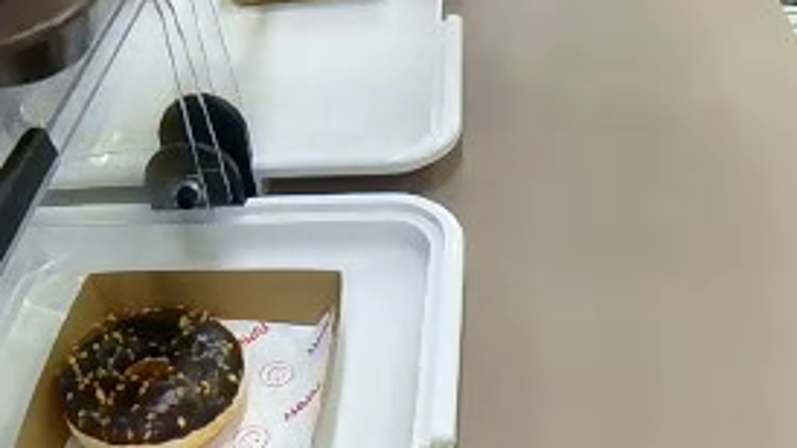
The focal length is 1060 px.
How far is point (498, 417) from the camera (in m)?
0.495
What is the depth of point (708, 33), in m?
0.728
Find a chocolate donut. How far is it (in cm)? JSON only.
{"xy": [155, 379], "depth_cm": 51.2}
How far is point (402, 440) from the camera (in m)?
0.485
